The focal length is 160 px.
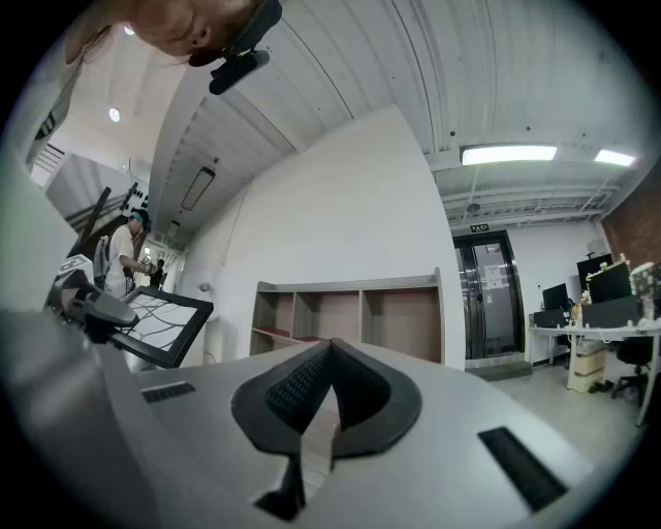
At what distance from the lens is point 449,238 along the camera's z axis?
0.519 meters

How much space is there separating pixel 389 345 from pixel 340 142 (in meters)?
1.430

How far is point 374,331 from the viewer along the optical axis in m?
0.560

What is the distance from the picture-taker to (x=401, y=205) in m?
0.667

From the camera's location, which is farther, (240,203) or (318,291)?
(240,203)

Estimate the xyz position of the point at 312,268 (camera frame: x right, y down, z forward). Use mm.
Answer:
(-106, 25, 817)

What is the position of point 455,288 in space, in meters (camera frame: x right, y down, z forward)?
(0.434, 0.089, 0.462)

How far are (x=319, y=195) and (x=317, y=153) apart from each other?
1.834ft

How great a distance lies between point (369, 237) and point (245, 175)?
1.975 meters

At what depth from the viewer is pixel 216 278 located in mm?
1432

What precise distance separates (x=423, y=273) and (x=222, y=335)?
149.8 cm

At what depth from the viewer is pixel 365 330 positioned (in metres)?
0.499

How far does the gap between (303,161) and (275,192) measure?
38.3 centimetres

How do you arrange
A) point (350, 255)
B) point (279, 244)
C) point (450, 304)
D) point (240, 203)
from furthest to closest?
point (240, 203)
point (279, 244)
point (350, 255)
point (450, 304)

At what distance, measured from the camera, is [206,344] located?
1.206 meters

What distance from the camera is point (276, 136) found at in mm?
1330

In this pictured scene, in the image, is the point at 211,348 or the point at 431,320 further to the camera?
the point at 211,348

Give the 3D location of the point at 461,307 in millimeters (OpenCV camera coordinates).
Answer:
(440, 151, 435)

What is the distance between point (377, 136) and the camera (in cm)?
90.1

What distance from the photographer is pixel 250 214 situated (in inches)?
56.88

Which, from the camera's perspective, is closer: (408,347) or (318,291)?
(408,347)

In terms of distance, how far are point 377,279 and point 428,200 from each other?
0.420 metres

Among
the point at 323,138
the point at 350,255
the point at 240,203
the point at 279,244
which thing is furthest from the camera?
the point at 240,203
